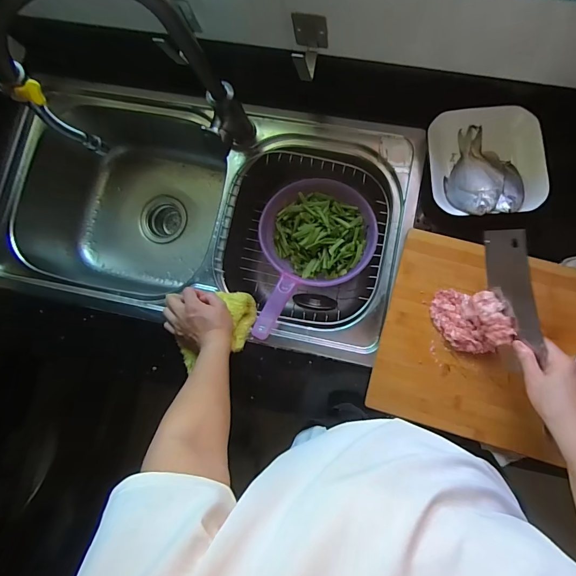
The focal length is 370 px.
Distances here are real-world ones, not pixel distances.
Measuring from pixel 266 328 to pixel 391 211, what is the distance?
0.993ft

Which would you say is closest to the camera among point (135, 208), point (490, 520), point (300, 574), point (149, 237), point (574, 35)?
point (300, 574)

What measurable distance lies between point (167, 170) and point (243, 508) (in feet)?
2.934

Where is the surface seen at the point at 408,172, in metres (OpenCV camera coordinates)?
(0.209, -0.201, 0.604)

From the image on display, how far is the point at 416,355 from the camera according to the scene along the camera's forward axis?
0.561 m

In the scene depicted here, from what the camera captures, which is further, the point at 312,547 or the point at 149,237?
the point at 149,237

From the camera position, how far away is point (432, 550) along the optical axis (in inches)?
10.08

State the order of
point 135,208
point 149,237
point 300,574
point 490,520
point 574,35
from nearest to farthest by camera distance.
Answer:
point 300,574 → point 490,520 → point 574,35 → point 149,237 → point 135,208

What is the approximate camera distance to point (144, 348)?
1.235m

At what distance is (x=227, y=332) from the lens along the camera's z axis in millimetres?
584

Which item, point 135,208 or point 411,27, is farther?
point 135,208

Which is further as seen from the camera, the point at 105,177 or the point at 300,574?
the point at 105,177

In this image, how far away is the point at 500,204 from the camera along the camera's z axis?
53.1 cm

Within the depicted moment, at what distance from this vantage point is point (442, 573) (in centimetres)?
24.3

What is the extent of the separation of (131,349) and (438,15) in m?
1.149

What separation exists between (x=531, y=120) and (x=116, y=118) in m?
0.863

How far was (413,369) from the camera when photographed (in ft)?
1.845

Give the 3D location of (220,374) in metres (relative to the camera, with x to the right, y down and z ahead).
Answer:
(-0.091, 0.115, 0.519)

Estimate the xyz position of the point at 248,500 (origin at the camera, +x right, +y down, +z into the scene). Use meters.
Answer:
(-0.031, 0.173, 0.318)

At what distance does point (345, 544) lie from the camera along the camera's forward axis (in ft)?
0.825

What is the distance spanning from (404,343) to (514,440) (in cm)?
19.9

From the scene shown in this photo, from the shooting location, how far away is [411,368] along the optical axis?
563mm

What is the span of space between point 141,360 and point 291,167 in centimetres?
86.8
